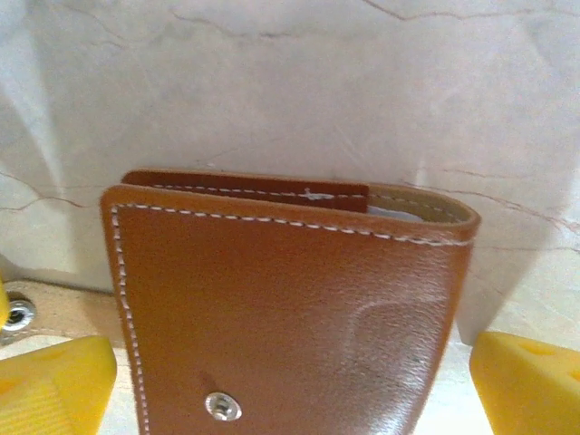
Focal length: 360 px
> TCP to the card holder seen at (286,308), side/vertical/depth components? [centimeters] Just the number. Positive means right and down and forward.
-0.1, -2.4, -1.1
